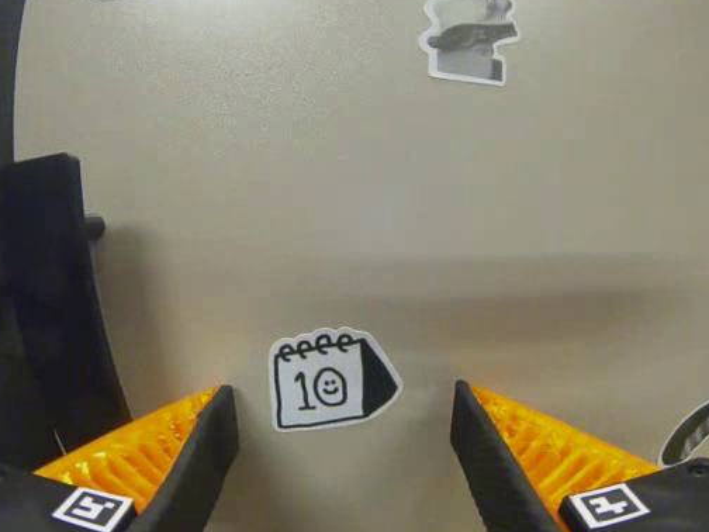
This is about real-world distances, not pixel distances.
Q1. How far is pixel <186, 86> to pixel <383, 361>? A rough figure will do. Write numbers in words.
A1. five inches

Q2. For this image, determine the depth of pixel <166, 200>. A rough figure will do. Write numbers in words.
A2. six inches

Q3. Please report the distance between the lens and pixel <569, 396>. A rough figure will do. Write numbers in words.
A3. six inches

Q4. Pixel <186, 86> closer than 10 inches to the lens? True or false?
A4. true

